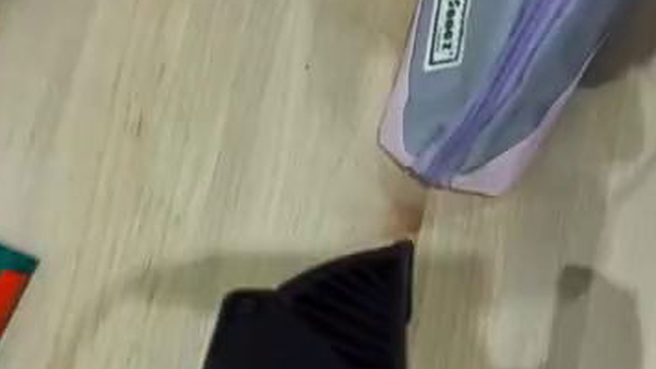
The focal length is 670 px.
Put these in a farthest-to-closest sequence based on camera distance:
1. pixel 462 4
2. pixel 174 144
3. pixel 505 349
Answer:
1. pixel 174 144
2. pixel 505 349
3. pixel 462 4

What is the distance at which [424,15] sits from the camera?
0.328m

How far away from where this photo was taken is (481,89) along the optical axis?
27.9cm

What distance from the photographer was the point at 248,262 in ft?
1.098

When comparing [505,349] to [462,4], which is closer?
[462,4]

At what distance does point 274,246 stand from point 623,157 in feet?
0.611

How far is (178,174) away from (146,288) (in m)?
0.057

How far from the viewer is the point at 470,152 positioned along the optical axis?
0.947 ft

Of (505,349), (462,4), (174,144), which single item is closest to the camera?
(462,4)

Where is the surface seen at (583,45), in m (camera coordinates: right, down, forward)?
(0.111, -0.061, 0.287)

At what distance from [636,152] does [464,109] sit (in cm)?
11.8

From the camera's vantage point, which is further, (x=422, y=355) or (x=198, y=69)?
(x=198, y=69)

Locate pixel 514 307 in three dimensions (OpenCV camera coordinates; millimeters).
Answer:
(93, 61, 326)

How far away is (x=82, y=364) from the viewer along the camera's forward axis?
12.94 inches

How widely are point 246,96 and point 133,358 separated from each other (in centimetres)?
13.8

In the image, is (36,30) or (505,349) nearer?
(505,349)

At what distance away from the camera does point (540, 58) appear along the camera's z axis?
0.262 meters

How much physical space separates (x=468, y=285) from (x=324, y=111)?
0.114 meters

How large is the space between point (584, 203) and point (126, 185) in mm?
230

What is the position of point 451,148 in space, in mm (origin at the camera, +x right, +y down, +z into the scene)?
(55, -16, 293)

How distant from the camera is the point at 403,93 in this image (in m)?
0.348

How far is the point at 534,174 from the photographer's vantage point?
1.111 ft

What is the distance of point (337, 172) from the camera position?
34.1cm
